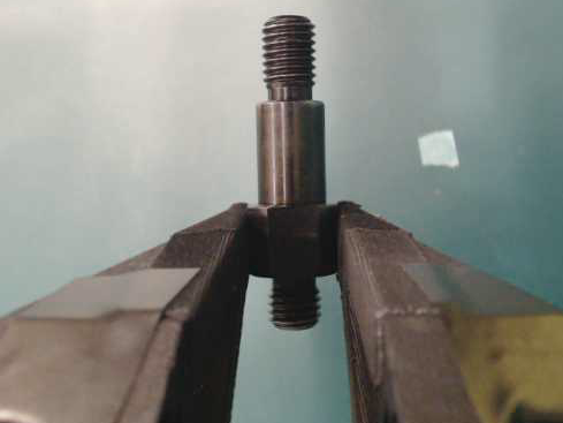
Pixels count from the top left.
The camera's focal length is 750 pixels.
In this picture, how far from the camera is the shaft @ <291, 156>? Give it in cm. 14.9cm
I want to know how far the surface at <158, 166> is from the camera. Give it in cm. 20.0cm
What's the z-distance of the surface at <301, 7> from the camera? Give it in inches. 7.9in
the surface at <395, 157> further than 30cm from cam no
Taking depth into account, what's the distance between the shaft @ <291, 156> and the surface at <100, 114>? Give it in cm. 7.9cm
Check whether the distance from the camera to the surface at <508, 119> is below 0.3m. yes
